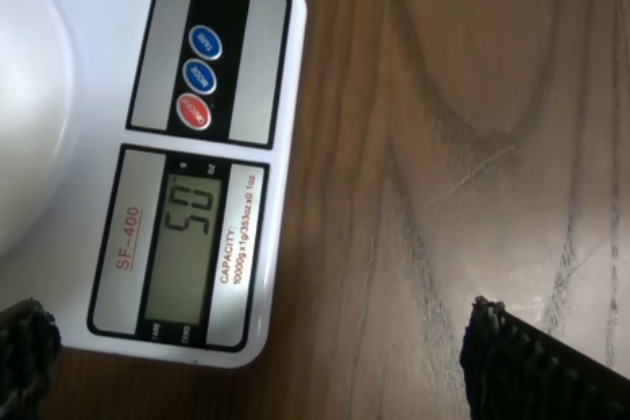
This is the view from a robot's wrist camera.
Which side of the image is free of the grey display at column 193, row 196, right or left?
right

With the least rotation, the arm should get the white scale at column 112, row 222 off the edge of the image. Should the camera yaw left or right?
right

